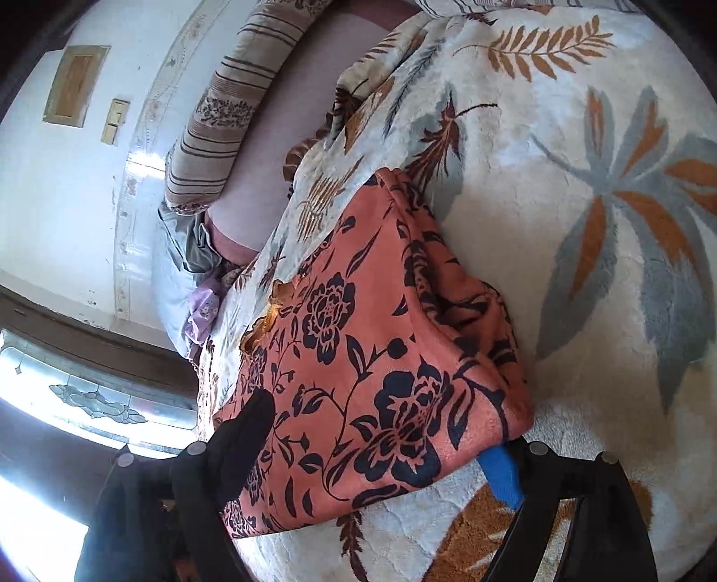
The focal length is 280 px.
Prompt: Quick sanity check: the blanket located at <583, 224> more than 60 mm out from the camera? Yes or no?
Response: Yes.

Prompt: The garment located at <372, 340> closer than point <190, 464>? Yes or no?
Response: No.

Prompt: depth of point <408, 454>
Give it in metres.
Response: About 0.107 m.

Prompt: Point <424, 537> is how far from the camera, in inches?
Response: About 4.3 in.

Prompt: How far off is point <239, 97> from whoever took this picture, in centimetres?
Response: About 36.2 cm.

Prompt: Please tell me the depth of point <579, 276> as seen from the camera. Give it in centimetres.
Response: About 9.2 cm.

